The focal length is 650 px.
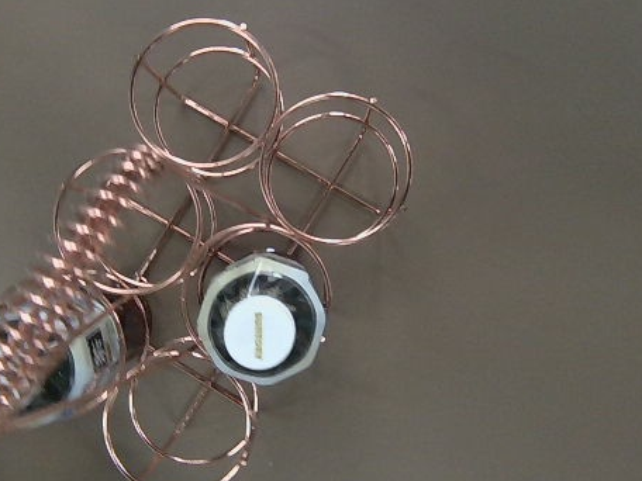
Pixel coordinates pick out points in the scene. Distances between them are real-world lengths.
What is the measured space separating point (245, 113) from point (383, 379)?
0.23 m

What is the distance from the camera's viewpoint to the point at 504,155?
501 millimetres

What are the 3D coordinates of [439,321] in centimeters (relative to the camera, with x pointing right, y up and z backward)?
(8.9, -6.1, -50.2)

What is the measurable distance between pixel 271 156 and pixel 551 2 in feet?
0.78

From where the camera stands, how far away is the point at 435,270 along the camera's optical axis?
0.50 metres

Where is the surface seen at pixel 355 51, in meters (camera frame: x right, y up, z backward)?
(0.026, 0.143, -0.499)

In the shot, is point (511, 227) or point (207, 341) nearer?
point (207, 341)

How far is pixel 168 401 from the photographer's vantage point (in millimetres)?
501

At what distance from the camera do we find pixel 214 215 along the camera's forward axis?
49.9 cm

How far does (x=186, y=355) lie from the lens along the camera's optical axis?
0.50m

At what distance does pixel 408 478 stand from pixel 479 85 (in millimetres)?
302

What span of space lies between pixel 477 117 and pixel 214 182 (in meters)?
0.20

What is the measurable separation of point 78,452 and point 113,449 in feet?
0.10

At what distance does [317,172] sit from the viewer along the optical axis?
1.639 feet

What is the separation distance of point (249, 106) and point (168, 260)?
0.441 ft

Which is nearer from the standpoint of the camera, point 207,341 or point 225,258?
point 207,341

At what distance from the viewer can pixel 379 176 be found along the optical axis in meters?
0.50

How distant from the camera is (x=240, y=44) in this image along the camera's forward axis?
498 mm

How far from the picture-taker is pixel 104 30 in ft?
1.63

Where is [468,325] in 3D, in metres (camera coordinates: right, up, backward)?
(0.110, -0.064, -0.502)
